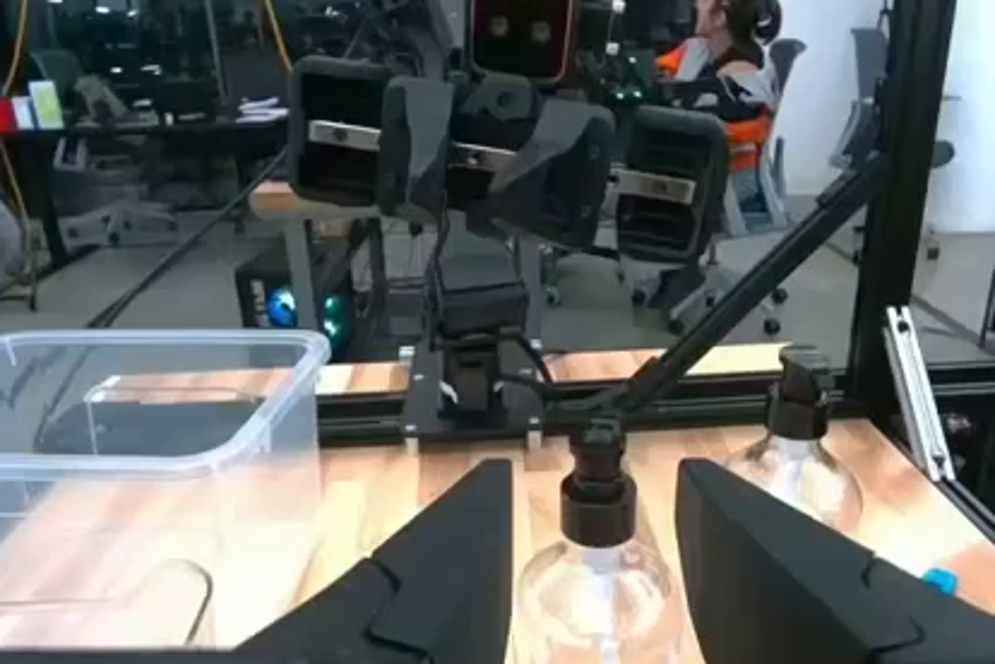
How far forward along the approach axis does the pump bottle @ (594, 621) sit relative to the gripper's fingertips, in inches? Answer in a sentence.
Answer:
The along-axis distance from the fingertips to the pump bottle @ (594, 621) works out to 6.2 inches.
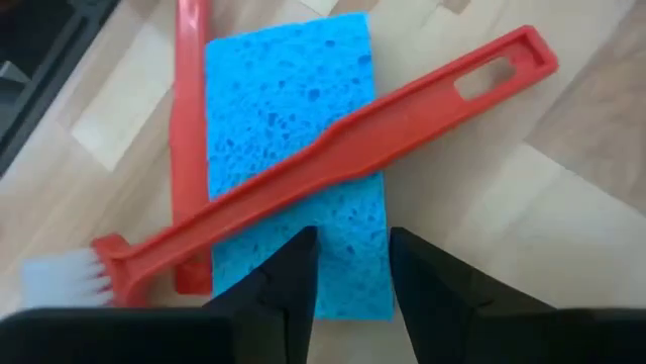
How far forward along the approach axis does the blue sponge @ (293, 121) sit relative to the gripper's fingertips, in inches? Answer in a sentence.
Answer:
The along-axis distance from the fingertips to the blue sponge @ (293, 121) works out to 0.7 inches.
